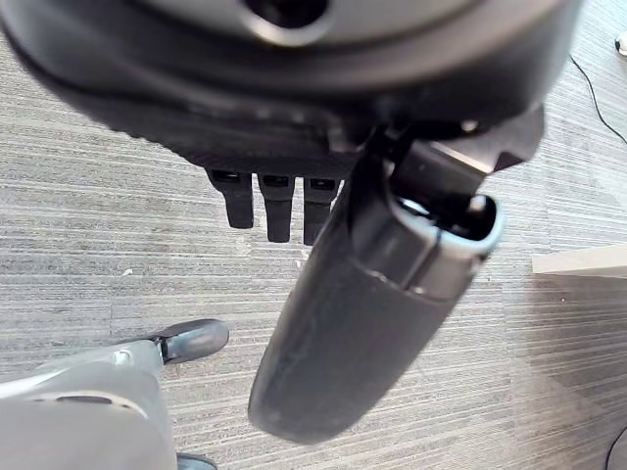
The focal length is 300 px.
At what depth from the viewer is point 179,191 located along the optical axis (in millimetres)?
602

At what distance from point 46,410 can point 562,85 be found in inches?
59.91

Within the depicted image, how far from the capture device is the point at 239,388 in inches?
22.97

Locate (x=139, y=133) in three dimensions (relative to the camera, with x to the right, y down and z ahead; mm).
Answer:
(-37, -22, 58)

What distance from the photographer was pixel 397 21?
3.8 centimetres

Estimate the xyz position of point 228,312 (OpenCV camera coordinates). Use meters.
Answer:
(-0.197, 0.133, 0.597)

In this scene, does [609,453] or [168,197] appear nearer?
[168,197]

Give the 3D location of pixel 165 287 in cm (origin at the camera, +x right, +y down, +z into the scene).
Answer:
(-31.0, 7.7, 57.0)

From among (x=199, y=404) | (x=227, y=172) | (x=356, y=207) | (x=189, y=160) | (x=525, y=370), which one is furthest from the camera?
(x=525, y=370)

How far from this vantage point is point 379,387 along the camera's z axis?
76mm

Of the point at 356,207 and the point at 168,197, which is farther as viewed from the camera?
the point at 168,197

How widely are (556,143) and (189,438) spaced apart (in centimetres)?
134.1

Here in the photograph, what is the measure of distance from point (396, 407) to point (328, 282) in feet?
2.434

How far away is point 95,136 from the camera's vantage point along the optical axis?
56.9 cm

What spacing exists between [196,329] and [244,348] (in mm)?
106

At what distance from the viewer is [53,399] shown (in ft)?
0.459

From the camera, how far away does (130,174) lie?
1.898ft

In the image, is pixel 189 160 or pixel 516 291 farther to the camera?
pixel 516 291

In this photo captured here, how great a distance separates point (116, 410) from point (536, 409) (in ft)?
3.406

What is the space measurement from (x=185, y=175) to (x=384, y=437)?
2.345 feet

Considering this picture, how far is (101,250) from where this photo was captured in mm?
546

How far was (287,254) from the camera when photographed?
652 millimetres

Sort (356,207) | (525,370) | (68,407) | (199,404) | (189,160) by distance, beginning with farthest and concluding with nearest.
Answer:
(525,370)
(199,404)
(68,407)
(189,160)
(356,207)
